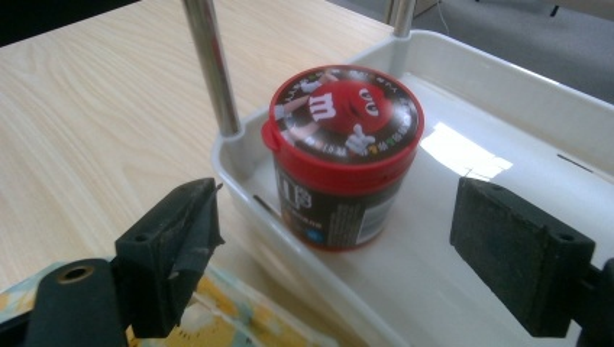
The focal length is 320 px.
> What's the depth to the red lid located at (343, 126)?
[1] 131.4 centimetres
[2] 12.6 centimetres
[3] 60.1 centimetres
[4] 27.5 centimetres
2
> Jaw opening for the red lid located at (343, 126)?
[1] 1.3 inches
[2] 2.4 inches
2
